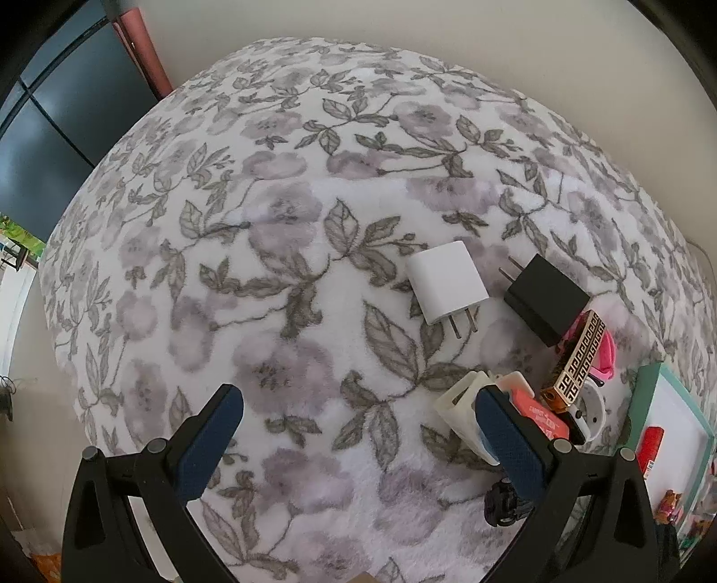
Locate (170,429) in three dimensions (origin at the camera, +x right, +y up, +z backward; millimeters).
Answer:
(-146, -95, -163)

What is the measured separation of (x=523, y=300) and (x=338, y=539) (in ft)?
0.662

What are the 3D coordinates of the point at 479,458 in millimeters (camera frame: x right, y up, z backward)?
(80, -99, -150)

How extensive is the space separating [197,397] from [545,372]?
253 millimetres

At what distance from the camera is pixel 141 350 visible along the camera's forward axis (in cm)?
18.2

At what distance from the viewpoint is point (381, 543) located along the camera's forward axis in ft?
0.444

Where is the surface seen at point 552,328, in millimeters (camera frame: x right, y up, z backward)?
(121, -12, -140)

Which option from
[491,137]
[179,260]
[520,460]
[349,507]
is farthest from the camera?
[491,137]

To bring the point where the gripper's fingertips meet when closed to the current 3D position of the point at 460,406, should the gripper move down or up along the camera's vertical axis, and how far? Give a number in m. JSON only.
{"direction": "down", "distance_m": 0.018}

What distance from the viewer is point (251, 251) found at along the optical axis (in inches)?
7.82

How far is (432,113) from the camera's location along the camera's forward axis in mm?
238

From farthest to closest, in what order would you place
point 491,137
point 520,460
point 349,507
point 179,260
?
point 491,137, point 179,260, point 349,507, point 520,460

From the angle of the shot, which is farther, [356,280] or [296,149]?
[296,149]

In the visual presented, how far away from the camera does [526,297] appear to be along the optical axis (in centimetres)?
15.3

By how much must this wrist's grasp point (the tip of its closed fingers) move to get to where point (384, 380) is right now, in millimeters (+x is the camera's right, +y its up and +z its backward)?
(17, -10, -37)

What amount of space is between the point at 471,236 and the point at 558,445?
16.5cm

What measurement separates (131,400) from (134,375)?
2.3 cm

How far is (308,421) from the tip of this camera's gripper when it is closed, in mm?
58

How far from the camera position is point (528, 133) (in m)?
0.227

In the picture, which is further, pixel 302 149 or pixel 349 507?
pixel 302 149

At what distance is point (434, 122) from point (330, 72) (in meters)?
0.183

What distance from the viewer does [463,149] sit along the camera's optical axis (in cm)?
21.9

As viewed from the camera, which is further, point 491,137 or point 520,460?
point 491,137

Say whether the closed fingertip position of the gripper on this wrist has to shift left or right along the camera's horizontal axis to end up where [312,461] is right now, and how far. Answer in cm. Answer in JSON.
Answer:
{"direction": "left", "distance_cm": 2.8}

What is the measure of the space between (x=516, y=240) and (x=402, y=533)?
0.761 feet

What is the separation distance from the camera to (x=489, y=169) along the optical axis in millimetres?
211

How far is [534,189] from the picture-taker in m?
0.203
